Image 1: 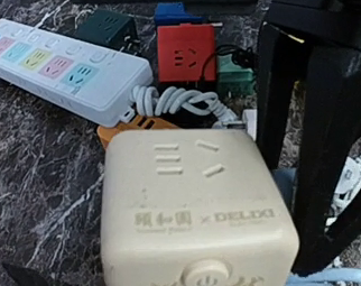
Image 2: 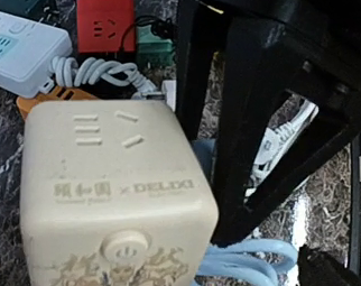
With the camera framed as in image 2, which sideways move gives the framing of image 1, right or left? left
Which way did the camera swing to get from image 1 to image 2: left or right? right
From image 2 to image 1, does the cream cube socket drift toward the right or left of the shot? right
